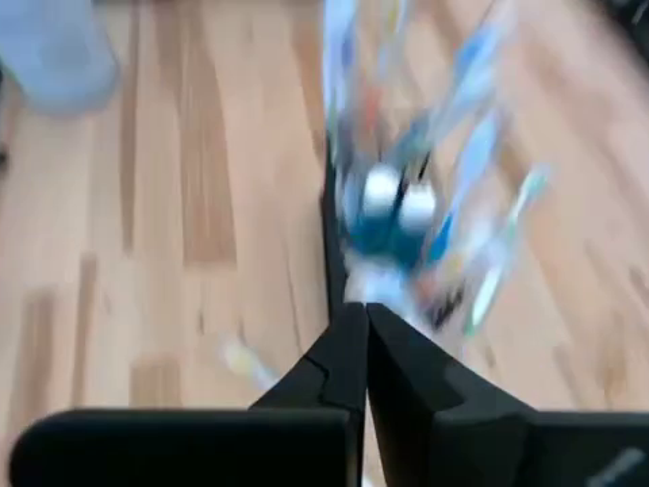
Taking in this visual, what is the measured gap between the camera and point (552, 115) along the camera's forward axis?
1.579ft

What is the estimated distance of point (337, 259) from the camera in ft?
1.22

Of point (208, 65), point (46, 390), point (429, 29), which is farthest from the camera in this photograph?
point (429, 29)

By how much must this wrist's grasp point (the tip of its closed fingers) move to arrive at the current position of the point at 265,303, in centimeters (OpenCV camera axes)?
(-6.0, 3.2, 26.2)

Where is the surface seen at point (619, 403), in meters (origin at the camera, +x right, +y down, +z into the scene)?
(0.230, 0.125, 0.338)

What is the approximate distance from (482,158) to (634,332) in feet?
0.84

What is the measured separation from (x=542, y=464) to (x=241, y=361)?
1.086 ft

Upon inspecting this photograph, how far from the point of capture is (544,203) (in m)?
0.43

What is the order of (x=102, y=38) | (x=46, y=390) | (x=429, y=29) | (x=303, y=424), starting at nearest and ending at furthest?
1. (x=303, y=424)
2. (x=46, y=390)
3. (x=102, y=38)
4. (x=429, y=29)

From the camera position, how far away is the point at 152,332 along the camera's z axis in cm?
35.6

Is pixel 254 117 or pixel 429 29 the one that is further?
pixel 429 29

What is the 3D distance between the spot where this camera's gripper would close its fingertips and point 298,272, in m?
0.28

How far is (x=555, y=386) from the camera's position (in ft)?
1.13

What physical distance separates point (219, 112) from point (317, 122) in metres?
0.10

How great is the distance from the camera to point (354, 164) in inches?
12.51

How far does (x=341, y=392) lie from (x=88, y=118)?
500 mm

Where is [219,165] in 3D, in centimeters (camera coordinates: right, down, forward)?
(-10.5, -7.8, 43.8)

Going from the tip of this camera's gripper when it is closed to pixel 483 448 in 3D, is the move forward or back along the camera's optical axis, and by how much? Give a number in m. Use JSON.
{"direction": "back", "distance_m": 0.066}

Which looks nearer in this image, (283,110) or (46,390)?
(46,390)

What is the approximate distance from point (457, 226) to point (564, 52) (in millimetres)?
411

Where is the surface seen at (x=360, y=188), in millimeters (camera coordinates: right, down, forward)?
(26, -39, 315)

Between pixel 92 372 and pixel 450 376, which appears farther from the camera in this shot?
pixel 92 372

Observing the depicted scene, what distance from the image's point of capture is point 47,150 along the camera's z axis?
1.452 ft

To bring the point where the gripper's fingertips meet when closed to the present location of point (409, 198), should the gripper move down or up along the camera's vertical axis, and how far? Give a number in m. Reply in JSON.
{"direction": "up", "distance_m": 0.051}

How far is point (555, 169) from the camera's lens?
446 millimetres

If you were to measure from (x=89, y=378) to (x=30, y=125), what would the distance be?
289 millimetres

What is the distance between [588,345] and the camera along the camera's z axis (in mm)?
359
